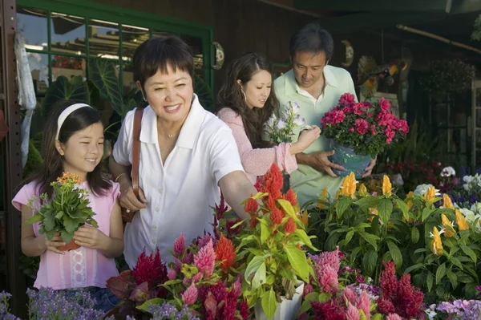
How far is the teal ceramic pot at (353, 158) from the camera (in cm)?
352.3
